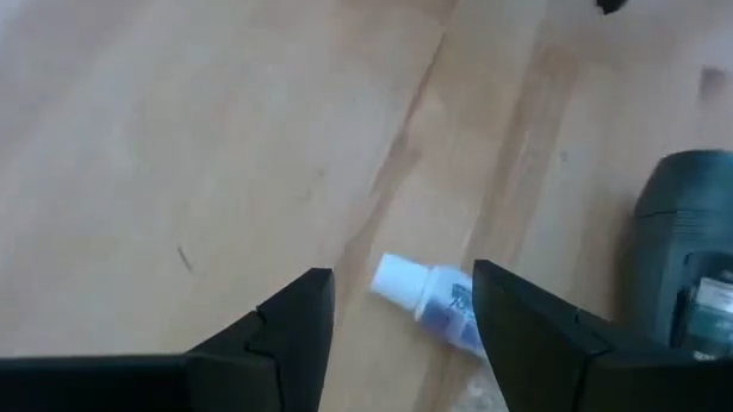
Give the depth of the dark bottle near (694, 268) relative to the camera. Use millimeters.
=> 132
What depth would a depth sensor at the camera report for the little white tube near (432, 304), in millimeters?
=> 136
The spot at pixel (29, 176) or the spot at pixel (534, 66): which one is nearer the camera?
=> spot at pixel (29, 176)
